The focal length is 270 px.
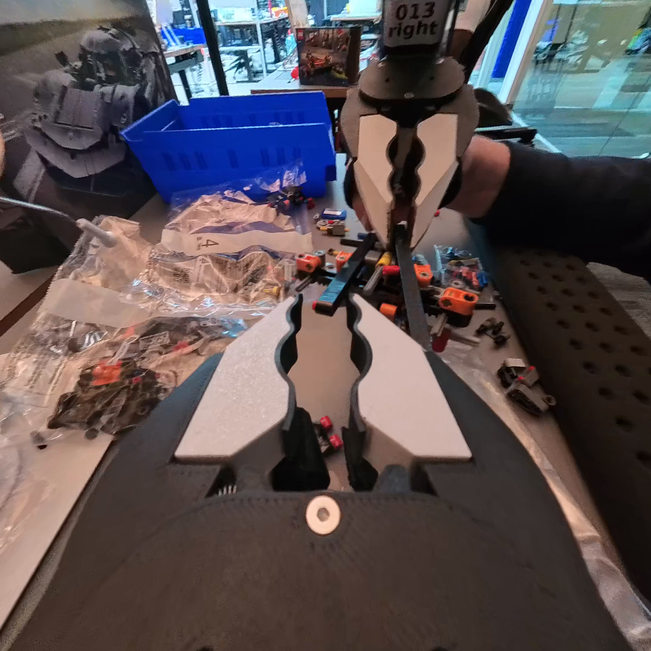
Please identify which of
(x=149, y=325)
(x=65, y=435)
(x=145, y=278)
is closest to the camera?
(x=65, y=435)

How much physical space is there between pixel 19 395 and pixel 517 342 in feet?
1.323

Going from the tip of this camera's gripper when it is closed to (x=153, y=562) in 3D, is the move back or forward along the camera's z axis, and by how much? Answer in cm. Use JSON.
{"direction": "back", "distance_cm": 10.8}

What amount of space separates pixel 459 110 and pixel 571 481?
0.253 meters

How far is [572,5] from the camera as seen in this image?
2972 mm

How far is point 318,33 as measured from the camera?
120.1 cm

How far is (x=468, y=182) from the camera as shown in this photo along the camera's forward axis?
0.922 feet

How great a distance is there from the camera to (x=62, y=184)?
32.8 cm

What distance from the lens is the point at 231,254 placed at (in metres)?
0.322

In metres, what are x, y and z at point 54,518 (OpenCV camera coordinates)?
(-0.166, 0.119, 0.168)

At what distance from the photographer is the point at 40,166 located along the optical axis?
0.305m

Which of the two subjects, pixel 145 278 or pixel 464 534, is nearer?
pixel 464 534

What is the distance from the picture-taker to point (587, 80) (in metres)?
3.198

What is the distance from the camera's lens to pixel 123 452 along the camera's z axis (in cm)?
6.3

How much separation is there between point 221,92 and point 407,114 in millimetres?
1430

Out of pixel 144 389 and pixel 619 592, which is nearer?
pixel 619 592

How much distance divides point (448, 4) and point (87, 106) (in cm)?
42.9

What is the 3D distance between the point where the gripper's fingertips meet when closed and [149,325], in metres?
0.199

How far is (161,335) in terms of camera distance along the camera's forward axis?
0.253 metres

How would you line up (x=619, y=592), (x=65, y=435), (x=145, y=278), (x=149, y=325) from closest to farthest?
(x=619, y=592) → (x=65, y=435) → (x=149, y=325) → (x=145, y=278)

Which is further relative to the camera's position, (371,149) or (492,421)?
(371,149)

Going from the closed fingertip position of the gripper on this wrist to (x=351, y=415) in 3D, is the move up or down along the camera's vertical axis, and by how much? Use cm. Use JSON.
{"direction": "down", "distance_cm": 4.1}

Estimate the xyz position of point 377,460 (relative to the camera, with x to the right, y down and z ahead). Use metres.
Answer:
(0.013, 0.035, 0.071)

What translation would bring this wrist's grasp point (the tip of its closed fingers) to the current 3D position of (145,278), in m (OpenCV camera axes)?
(-0.187, -0.034, 0.132)

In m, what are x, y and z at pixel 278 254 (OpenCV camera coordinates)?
(-0.056, -0.085, 0.328)

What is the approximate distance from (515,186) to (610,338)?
16.6 centimetres

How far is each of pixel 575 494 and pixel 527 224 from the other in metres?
0.257
